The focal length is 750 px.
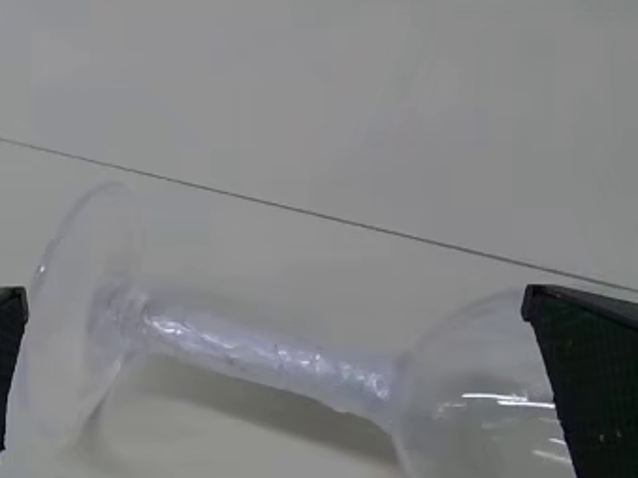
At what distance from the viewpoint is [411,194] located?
28.7cm

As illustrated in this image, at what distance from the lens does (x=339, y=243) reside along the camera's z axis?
264mm

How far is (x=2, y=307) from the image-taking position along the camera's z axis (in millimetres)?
86

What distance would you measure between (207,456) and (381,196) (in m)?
0.126

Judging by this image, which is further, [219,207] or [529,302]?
[219,207]

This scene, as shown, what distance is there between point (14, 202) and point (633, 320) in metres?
0.233

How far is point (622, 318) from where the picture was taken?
3.43 inches

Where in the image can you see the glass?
(326,375)

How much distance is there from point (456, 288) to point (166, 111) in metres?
0.143

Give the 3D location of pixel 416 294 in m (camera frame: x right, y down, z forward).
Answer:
(0.031, 0.018, 0.249)

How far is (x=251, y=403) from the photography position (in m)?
0.210

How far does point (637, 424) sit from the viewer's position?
83 millimetres

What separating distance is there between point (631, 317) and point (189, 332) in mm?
157

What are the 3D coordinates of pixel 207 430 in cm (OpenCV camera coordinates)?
(-3.1, 5.3, 20.4)

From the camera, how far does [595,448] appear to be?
0.298 feet

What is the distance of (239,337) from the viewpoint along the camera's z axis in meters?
0.223
